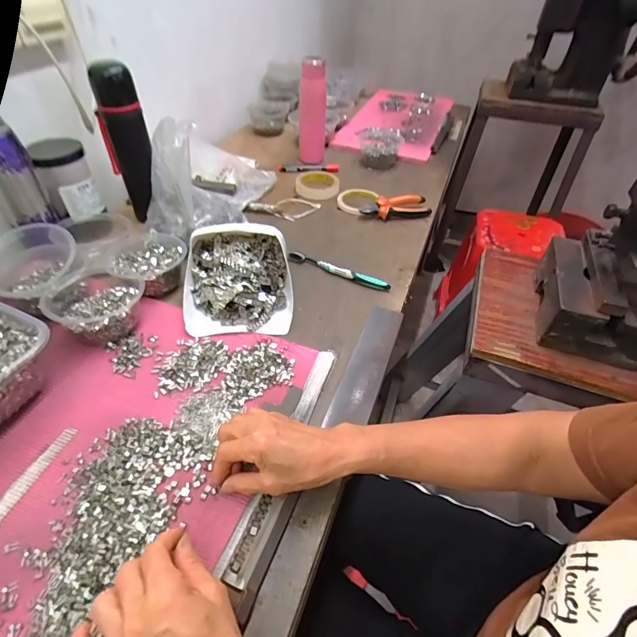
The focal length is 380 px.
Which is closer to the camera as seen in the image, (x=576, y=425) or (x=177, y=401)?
(x=576, y=425)

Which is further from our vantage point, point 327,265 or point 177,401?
point 327,265

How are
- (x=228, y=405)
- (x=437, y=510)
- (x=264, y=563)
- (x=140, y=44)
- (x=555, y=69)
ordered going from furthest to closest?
(x=555, y=69) > (x=140, y=44) > (x=437, y=510) > (x=228, y=405) > (x=264, y=563)

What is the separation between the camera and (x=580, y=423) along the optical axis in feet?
1.089

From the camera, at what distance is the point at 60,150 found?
629 mm

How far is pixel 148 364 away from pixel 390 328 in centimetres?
33.1

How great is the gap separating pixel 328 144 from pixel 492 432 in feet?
2.972

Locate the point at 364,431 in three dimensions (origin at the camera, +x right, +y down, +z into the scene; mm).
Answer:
(45, 111, 372)

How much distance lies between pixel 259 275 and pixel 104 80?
38.5cm

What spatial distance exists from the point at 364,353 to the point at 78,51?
0.684 meters

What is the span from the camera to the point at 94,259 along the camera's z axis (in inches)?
25.37

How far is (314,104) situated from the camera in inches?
34.26

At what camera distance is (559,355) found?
1.893 feet

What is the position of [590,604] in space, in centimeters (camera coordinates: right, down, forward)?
(18.6, 19.6, 25.8)

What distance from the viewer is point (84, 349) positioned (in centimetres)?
49.3

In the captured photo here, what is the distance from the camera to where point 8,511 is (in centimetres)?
35.8

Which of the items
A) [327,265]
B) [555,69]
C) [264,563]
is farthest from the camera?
[555,69]

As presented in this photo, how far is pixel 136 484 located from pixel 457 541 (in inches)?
16.64

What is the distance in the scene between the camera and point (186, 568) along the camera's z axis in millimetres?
298

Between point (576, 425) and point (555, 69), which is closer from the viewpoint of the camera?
point (576, 425)

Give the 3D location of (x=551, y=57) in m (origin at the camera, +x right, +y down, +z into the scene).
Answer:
(0.807, -0.905, 1.309)

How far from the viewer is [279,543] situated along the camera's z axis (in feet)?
1.143

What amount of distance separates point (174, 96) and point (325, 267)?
3.544 feet
